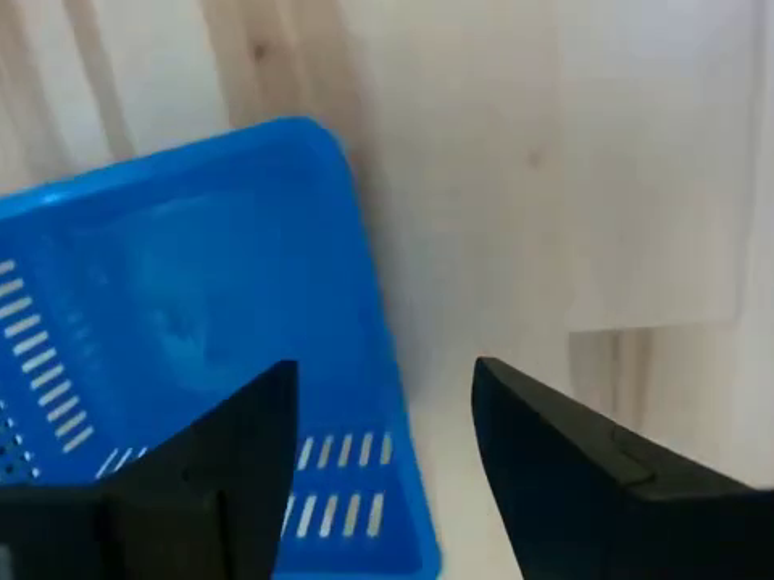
The blue basket located at (58, 316) appears at a camera distance of 18.6 centimetres.
Relative to the end effector, the blue basket located at (58, 316) falls on the left.
